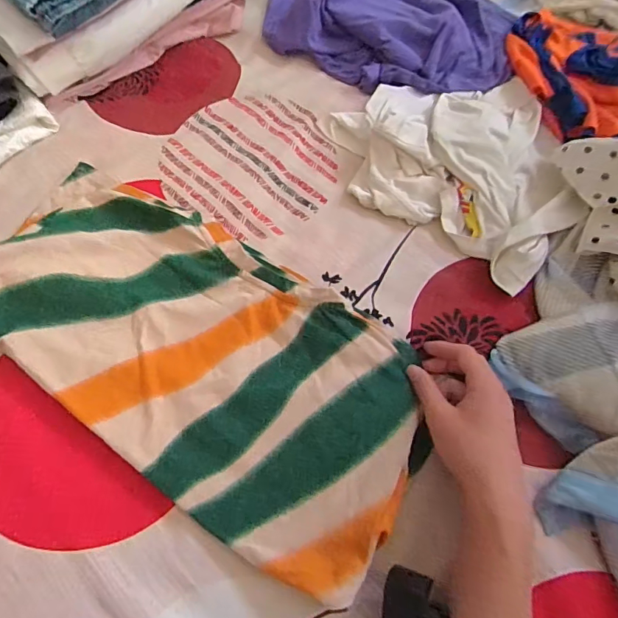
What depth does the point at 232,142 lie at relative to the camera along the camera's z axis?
0.561 m

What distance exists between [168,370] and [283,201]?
0.244 meters

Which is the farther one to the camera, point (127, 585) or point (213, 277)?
point (213, 277)

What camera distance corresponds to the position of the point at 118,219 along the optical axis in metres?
0.470

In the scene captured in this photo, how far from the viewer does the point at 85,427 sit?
384 millimetres

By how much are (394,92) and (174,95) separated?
304 millimetres

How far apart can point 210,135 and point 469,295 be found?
376 mm

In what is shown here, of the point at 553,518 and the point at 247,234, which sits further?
the point at 247,234

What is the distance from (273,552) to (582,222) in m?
0.484

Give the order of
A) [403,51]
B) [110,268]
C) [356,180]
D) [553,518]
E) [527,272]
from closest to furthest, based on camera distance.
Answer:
[553,518]
[110,268]
[527,272]
[356,180]
[403,51]

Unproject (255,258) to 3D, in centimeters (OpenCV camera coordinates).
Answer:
(-6.2, -5.7, 48.5)

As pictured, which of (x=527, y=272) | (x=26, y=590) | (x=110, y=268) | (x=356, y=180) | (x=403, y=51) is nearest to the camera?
(x=26, y=590)

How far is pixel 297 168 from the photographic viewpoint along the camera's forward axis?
55.8 cm

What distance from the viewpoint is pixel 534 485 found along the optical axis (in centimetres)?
40.7

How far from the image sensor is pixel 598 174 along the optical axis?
527 mm

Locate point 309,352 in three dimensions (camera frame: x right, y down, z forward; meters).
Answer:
(-0.002, 0.041, 0.441)

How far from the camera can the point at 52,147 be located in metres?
0.521

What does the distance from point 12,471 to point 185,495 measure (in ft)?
0.503

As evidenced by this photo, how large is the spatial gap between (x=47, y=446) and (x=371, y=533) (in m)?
0.285

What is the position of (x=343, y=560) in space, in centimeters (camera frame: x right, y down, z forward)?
(2.5, 19.6, 36.2)

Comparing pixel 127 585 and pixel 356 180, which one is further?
pixel 356 180

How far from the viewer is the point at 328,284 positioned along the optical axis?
0.490 m

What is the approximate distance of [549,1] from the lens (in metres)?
0.724
